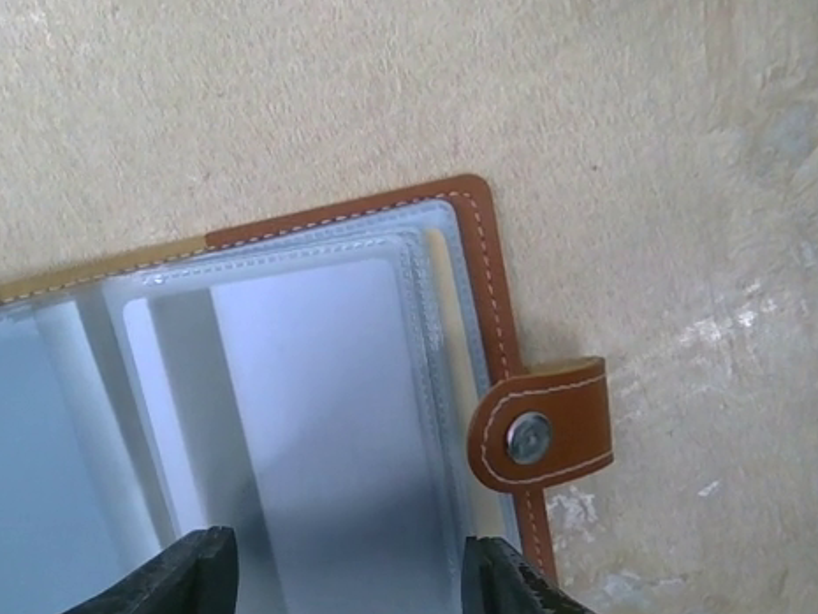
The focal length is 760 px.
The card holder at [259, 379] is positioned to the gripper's left.
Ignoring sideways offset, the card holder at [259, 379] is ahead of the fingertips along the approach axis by 2.9 cm.
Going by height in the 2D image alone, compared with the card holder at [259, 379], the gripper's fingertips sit lower.
